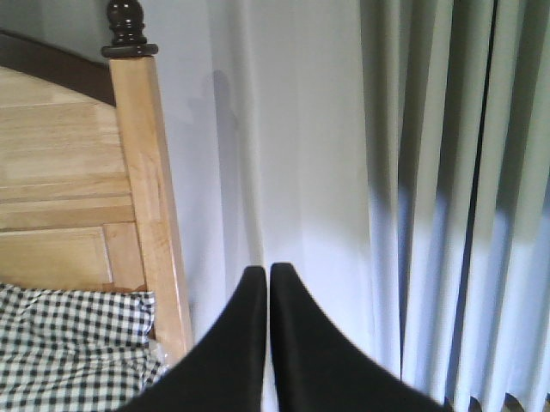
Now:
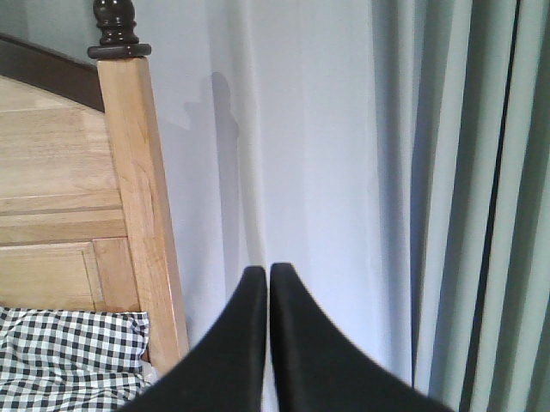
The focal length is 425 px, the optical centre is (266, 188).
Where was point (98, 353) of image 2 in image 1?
[108, 329]
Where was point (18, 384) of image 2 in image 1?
[35, 356]
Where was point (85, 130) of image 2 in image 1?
[97, 122]
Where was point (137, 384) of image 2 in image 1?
[144, 357]
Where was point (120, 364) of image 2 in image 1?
[128, 339]
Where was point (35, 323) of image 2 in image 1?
[50, 301]
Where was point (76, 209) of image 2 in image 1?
[89, 196]
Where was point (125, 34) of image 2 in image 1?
[135, 35]
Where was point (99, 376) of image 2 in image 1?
[109, 349]
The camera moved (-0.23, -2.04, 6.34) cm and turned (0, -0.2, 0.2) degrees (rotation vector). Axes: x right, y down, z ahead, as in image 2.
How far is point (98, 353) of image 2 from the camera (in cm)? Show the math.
Same point in image 1: (108, 329)
Lens distortion: small
Corrected for the turn = (108, 329) rotated by (0, 0.2, -0.2) degrees = (110, 329)
Parallax in y = 329 − 353 = -24 px
Pixels from centre = 329 − 188 = 141 px
Depth = (focal length × move down − pixels from centre × move ahead) / parallax = (425 × (-2.04) − 141 × 6.34) / (-24) = (-867 − 893.94) / (-24) = -1760.94 / (-24) = 73.4 cm
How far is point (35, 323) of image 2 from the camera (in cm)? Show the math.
Same point in image 1: (50, 301)
Lens distortion: small
Corrected for the turn = (50, 301) rotated by (0, 0.2, -0.2) degrees = (52, 302)
Parallax in y = 302 − 323 = -21 px
Pixels from centre = 302 − 188 = 114 px
Depth = (focal length × move down − pixels from centre × move ahead) / parallax = (425 × (-2.04) − 114 × 6.34) / (-21) = (-867 − 722.76) / (-21) = -1589.76 / (-21) = 75.7 cm
